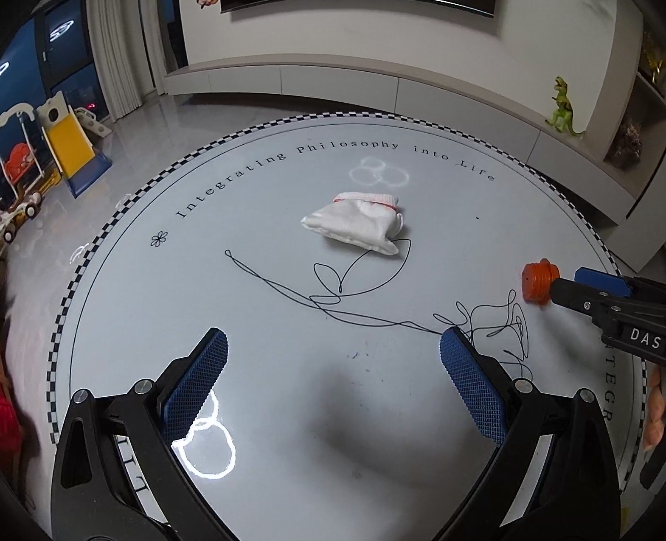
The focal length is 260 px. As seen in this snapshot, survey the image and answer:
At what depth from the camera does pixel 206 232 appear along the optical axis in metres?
0.249

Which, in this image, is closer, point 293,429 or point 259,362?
point 293,429

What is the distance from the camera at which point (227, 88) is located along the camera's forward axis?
4.298ft

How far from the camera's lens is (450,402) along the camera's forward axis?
0.158 meters

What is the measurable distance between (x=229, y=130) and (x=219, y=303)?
148.0 centimetres

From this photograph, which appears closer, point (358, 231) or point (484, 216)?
point (358, 231)

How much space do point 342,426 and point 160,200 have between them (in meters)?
0.333

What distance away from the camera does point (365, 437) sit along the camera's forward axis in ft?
0.482

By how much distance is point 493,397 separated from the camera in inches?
2.46

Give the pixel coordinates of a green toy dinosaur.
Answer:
[563,106]

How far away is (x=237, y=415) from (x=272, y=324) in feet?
0.245

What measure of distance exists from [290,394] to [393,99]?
120.5 cm

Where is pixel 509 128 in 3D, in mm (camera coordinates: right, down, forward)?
(725, -579, 780)

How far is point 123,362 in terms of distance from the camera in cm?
16.5

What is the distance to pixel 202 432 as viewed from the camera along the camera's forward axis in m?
0.143

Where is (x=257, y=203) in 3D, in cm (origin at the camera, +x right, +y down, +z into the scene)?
(-8.3, -7.3, 27.4)

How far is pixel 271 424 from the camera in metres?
0.151

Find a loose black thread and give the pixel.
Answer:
[334,299]

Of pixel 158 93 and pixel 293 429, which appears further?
pixel 158 93
